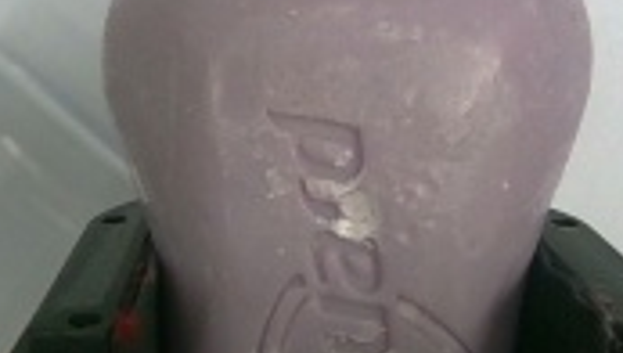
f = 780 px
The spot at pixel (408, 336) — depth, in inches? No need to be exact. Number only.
3

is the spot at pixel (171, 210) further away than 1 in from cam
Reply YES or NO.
YES.

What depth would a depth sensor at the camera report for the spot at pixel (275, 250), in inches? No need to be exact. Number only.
3

